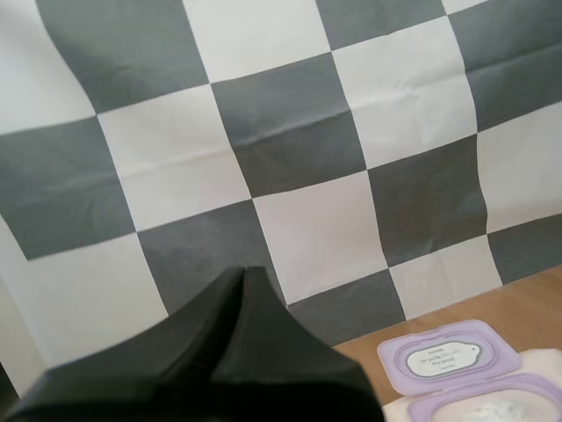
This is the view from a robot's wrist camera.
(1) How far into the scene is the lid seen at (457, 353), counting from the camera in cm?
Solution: 31.1 cm.
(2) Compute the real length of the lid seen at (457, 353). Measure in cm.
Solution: 11.0 cm.
